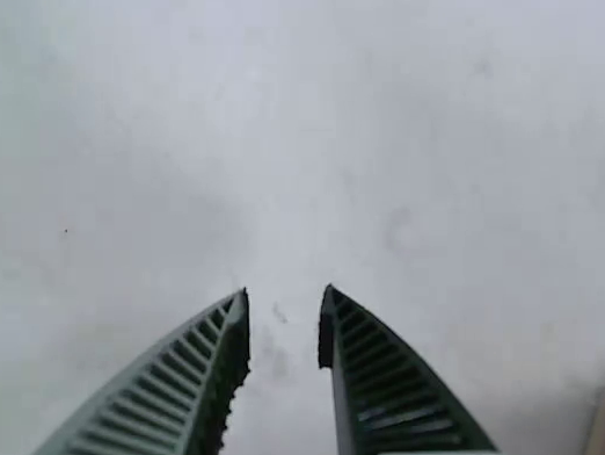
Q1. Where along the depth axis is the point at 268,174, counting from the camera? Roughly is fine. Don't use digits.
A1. one hundred seventy-one millimetres

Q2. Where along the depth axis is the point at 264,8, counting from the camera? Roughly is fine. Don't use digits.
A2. one hundred seventy millimetres

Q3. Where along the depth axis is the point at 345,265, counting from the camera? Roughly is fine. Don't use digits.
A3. one hundred seventy-five millimetres

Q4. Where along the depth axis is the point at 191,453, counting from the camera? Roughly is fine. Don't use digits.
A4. eighty-four millimetres

